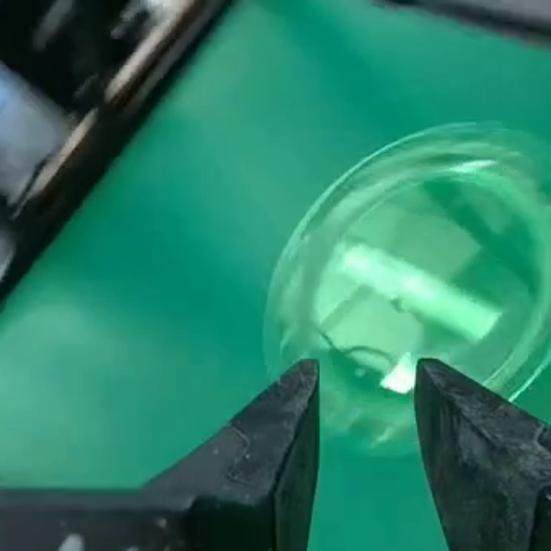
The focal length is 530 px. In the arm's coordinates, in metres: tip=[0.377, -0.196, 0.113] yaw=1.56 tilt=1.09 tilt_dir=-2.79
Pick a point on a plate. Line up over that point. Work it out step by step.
Plate: at (426, 310)
Going straight down, the gripper lands at: (533, 509)
Offset right in the image ~ -0.027 m
Offset up in the image ~ 0.093 m
Image right, in the arm's axes = (cos(yaw), sin(yaw)) = (cos(1.56), sin(1.56)) = (0.011, 1.000)
Image up, in the arm's axes = (-sin(yaw), cos(yaw)) = (-1.000, 0.011)
Move = offset right * image right + offset up * image up = -0.027 * (0.011, 1.000) + 0.093 * (-1.000, 0.011) = (-0.093, -0.026) m
New position = tip + move = (0.377, -0.196) + (-0.093, -0.026) = (0.284, -0.222) m
Distance to move = sqrt((-0.093)**2 + (-0.026)**2) = 0.097 m
Lined up before moving (within 0.02 m)? 0.097 >= 0.02, so no
